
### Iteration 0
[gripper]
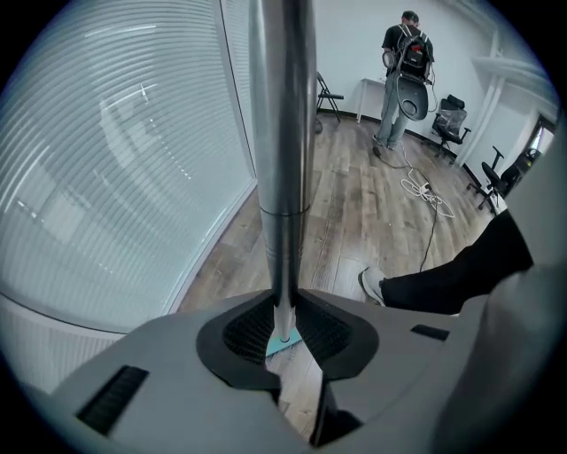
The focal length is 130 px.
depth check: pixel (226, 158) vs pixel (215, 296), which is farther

pixel (226, 158)

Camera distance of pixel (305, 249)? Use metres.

0.60

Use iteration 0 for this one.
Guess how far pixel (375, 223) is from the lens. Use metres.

0.64

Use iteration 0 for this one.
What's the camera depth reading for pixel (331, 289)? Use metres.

0.49


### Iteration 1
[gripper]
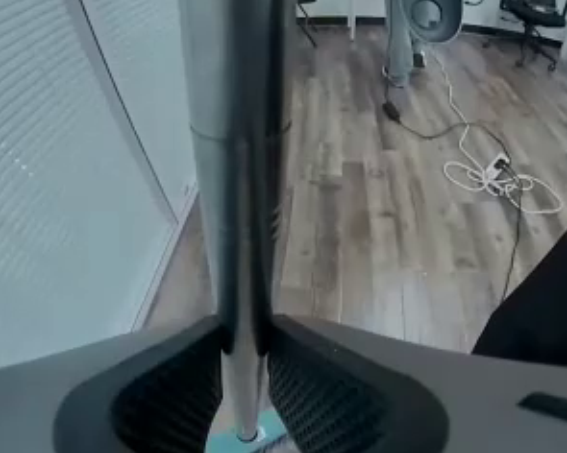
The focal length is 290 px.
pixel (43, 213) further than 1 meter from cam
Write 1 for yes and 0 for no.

0

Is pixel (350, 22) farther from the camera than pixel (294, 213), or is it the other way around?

pixel (350, 22)

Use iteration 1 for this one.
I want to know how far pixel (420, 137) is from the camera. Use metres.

1.28

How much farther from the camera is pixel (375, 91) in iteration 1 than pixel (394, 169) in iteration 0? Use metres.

0.62

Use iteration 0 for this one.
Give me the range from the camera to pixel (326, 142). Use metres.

1.20

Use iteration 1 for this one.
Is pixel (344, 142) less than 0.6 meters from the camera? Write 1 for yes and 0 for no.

0

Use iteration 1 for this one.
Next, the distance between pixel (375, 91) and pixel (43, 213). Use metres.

1.66

